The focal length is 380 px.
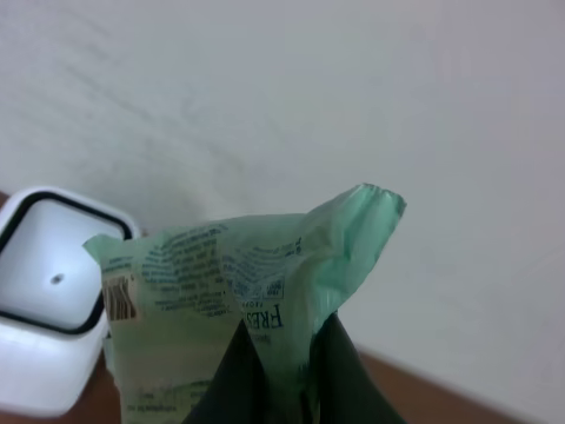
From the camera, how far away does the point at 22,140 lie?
0.930 ft

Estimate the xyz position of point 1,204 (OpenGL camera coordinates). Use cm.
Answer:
(-24.0, 0.7, -32.3)

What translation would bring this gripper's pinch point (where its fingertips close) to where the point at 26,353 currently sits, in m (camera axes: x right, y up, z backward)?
(-0.140, -0.043, -0.112)

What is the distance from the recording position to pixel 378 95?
0.812 feet

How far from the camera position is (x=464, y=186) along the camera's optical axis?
0.28m

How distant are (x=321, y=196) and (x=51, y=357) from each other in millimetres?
204

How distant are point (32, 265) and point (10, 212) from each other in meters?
0.04

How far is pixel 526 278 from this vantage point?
1.109ft

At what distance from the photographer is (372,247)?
3.68 inches

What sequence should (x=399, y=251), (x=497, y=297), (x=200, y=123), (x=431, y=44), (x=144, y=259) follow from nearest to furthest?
(x=144, y=259)
(x=431, y=44)
(x=200, y=123)
(x=399, y=251)
(x=497, y=297)

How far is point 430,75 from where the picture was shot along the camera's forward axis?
238 mm

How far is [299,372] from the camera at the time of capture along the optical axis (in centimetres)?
7.5

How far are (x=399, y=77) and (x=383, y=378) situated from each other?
325 millimetres

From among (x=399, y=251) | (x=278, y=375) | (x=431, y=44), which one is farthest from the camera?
(x=399, y=251)

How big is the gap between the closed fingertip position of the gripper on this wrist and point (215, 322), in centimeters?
2.3

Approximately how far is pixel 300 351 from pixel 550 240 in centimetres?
31.8

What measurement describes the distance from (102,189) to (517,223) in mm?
332

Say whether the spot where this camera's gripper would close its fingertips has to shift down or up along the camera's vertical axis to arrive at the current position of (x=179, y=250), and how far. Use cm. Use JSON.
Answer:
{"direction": "up", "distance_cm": 2.3}

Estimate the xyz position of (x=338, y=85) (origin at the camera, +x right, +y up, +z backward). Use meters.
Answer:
(0.036, 0.081, -0.245)

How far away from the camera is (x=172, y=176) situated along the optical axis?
29.5 centimetres

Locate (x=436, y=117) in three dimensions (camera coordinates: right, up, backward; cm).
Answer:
(10.2, 6.3, -25.3)

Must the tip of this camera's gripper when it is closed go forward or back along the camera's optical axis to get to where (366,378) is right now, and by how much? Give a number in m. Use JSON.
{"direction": "back", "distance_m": 0.028}

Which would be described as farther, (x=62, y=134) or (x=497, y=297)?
(x=497, y=297)

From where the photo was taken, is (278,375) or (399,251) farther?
(399,251)

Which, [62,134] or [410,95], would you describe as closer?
[410,95]

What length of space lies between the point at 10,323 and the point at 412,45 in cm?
28.3

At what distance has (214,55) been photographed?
238 millimetres
